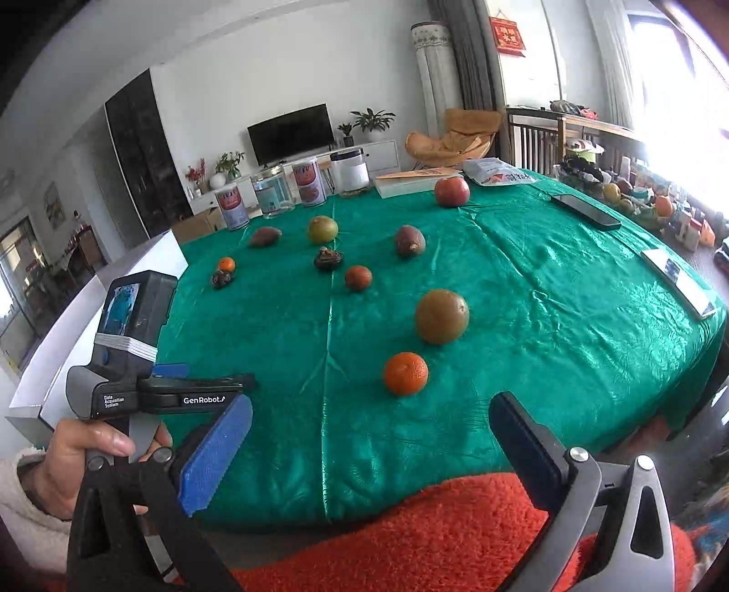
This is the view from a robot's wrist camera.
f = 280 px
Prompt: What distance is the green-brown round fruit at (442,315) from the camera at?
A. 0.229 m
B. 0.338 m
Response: A

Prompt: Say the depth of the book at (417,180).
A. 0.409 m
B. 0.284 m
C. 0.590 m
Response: C

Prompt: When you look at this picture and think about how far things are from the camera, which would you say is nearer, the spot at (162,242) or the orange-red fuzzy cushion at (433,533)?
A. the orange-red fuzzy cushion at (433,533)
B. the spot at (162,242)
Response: A

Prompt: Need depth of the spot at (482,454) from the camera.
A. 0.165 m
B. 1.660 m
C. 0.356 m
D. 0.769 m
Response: A

